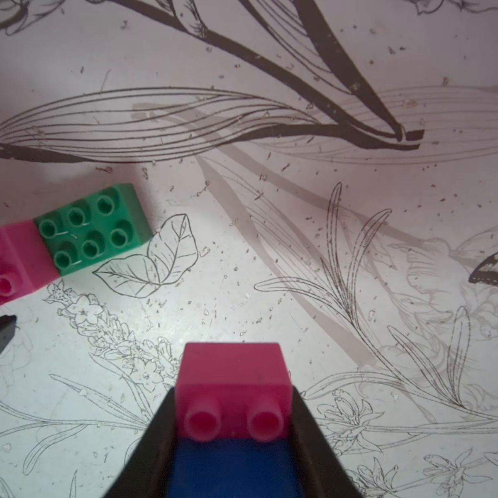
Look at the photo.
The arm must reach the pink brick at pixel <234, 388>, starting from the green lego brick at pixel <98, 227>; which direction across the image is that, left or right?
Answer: right
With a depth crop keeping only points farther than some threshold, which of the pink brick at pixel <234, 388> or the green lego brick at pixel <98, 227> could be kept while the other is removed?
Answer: the green lego brick
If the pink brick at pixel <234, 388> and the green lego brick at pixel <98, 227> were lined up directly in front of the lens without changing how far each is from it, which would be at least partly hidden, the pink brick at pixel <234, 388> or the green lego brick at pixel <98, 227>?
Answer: the green lego brick
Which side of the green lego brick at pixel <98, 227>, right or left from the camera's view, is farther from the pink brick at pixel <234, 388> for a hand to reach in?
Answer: left
